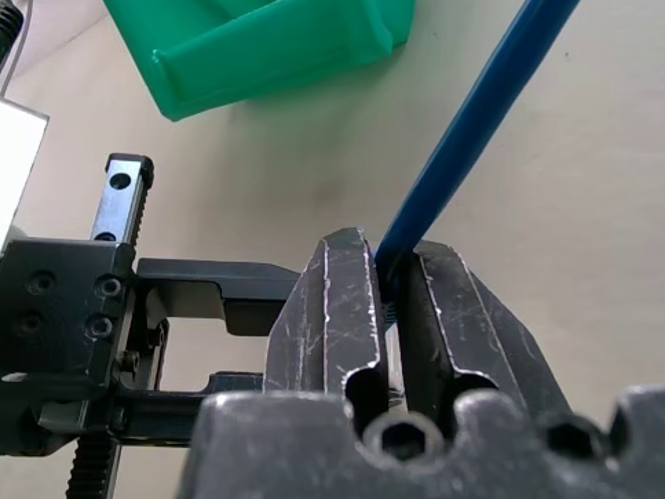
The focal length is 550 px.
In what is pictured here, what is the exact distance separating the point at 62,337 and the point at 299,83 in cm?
11.9

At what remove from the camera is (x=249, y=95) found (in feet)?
0.69

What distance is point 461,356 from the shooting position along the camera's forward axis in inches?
2.61

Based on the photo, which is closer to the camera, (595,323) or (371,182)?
(595,323)

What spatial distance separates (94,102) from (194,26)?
163 millimetres

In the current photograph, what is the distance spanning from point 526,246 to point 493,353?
0.08m

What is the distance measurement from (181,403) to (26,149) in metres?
0.07

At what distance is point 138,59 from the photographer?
0.22m

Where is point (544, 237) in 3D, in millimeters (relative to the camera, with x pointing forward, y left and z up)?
(136, -54, 3)

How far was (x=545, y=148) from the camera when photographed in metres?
0.14

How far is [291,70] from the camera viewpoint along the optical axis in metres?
0.19

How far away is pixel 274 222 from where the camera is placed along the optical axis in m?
0.21

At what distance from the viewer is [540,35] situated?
0.06 m

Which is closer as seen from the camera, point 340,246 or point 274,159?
point 340,246

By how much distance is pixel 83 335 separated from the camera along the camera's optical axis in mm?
117

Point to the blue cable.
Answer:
[512, 62]

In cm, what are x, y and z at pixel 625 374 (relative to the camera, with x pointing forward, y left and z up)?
(11.3, -6.2, -2.6)

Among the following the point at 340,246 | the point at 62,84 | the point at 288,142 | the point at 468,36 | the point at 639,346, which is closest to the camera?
the point at 340,246
